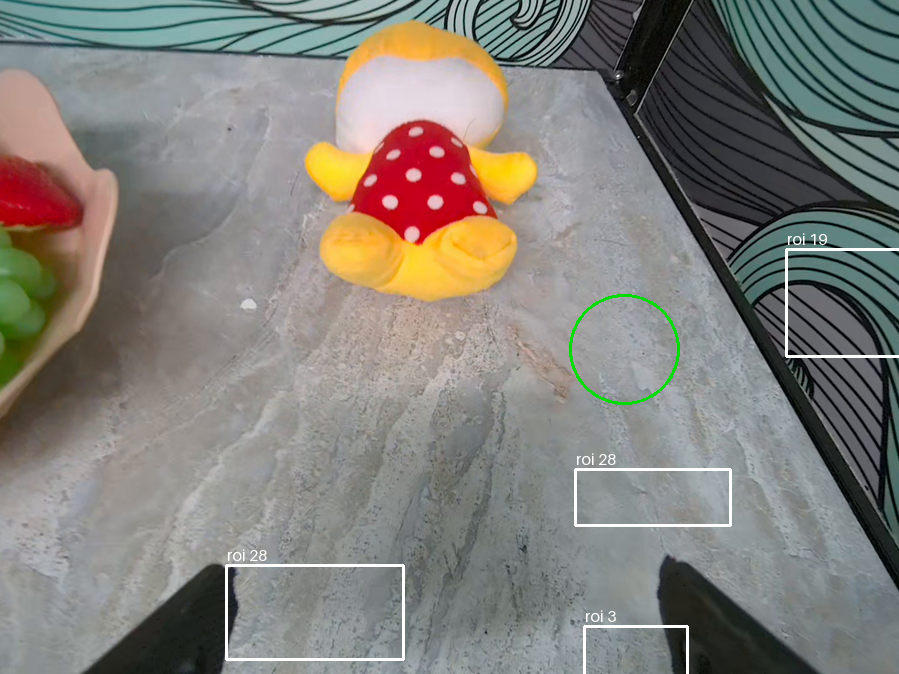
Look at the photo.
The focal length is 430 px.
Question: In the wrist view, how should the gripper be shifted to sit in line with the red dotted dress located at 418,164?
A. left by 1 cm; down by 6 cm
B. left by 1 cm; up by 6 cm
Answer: B

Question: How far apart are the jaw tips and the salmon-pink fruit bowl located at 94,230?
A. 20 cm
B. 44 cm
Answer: A

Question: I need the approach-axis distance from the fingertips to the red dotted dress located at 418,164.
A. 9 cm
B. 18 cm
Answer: B

